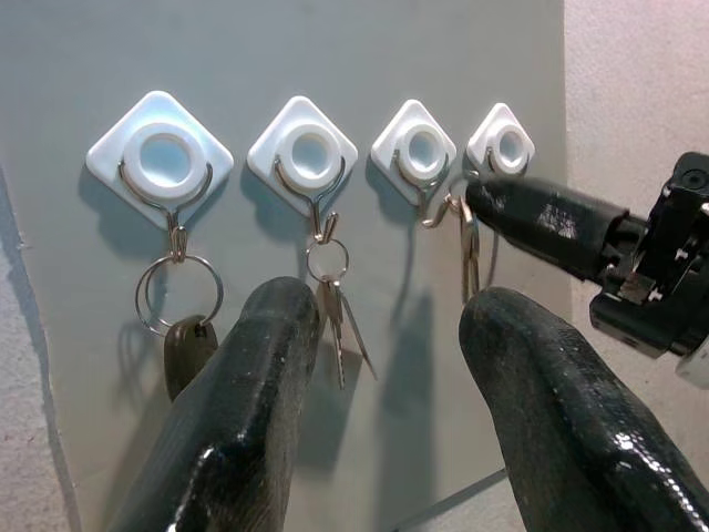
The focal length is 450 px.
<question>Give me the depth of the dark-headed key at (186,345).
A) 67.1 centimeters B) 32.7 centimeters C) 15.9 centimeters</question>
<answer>C)</answer>
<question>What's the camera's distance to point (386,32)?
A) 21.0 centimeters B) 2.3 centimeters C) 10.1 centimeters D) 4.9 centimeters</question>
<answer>A)</answer>
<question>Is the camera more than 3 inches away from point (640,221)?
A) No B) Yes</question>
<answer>B)</answer>
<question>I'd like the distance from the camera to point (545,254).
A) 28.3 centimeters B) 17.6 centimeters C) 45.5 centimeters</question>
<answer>B)</answer>
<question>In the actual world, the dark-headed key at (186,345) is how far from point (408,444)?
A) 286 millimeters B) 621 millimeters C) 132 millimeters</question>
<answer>C)</answer>
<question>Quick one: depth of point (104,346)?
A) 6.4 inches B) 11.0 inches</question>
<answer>A)</answer>
